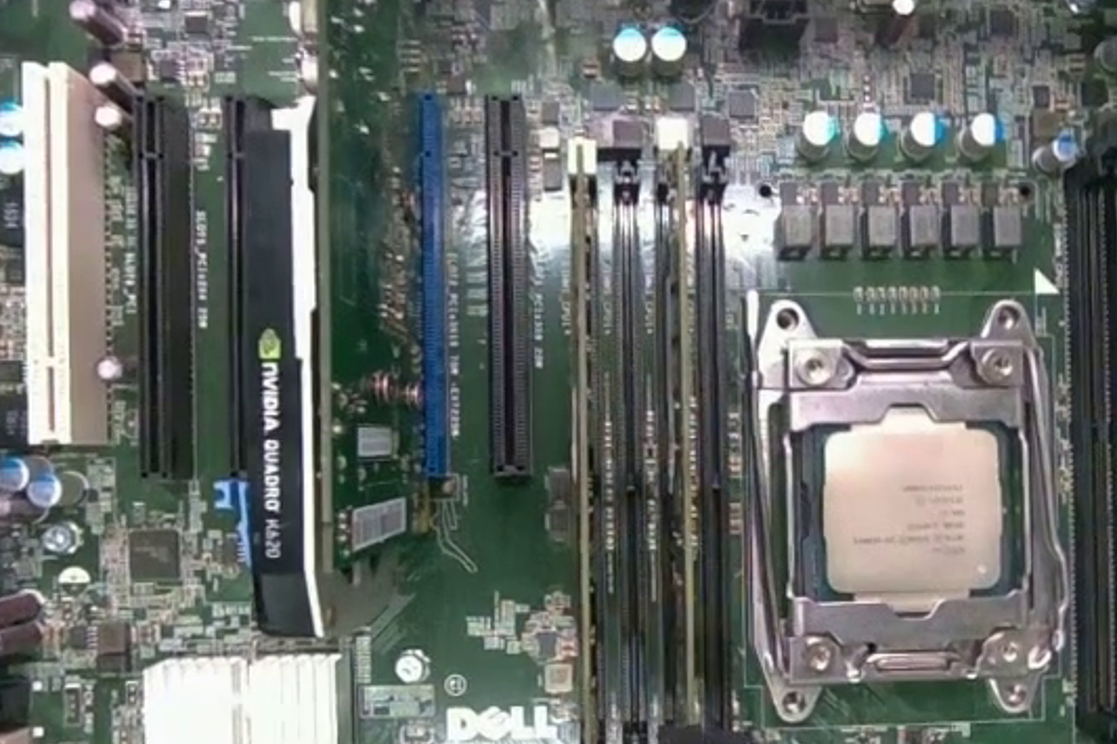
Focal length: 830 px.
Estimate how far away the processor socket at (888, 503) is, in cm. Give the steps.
Real size ≈ 7.5 cm
Opposite edges: (752, 507), (1056, 499)
Size in pixels = √((1056 - 752)² + (507 - 499)²) = 304 px
Depth = focal length · real size / size in pixels = 830 · 7.5 / 304 = 20.5 cm
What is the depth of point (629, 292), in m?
0.201
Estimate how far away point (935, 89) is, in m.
0.207
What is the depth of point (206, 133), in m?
0.199
